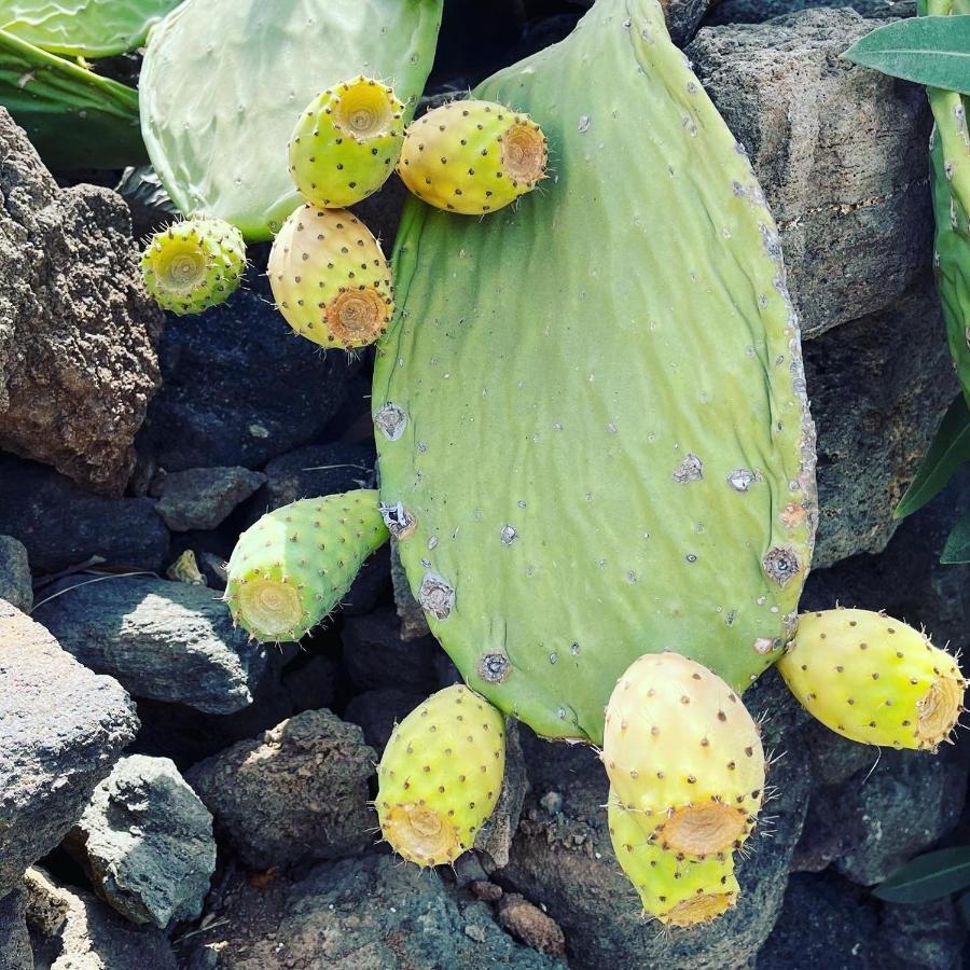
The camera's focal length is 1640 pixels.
Q: Checking: how far is the dark gray rock at pixel (829, 155) from my camera right now (cm)? Leave out the unit.
A: 67.2
Q: Distance from the green prickly pear fruit at pixel (684, 754) to the dark gray rock at pixel (829, 155) (cm)? Leave out the unit.
A: 28.0
Q: In this picture, how far from the camera is the green prickly pear fruit at pixel (684, 754) (cm)? Leave out the unit.
A: 51.7
Q: Estimate how far from the lens the surface at (481, 192) is. (Unit: cm) Leave out the unit.
A: 62.9
Q: Camera distance of the surface at (714, 585) (cm)? Leave out the unit.
A: 57.8
